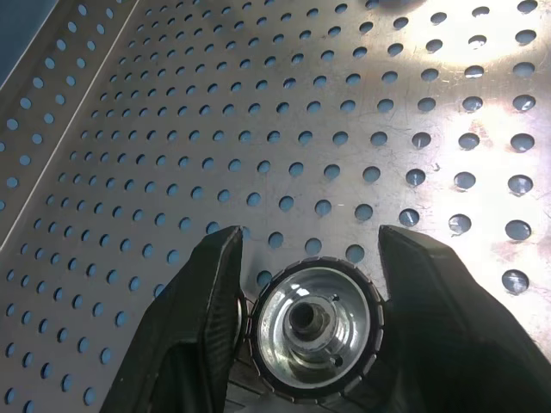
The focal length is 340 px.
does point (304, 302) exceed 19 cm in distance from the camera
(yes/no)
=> no
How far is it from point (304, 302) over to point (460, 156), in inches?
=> Roughly 3.0 in.
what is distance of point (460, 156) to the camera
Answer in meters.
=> About 0.117 m.
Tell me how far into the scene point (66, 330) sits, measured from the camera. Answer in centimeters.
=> Around 14.9 cm.
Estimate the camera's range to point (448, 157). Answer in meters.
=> 0.118 m from the camera.
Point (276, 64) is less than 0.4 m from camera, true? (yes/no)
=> yes
